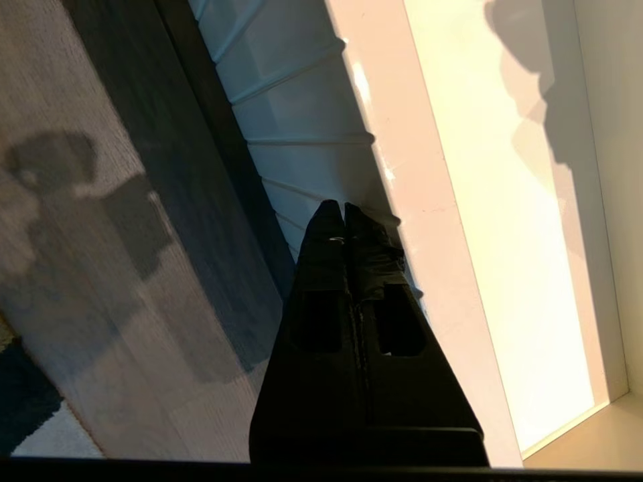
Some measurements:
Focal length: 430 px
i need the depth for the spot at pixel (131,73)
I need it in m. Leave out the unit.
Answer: 0.427
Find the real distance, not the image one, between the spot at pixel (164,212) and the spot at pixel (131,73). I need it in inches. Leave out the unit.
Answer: 5.7
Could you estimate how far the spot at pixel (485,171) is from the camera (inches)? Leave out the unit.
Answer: 10.0
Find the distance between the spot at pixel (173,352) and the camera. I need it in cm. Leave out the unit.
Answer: 50.6
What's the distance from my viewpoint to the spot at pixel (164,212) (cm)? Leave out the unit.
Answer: 46.7
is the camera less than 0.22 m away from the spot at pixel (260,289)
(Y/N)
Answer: N
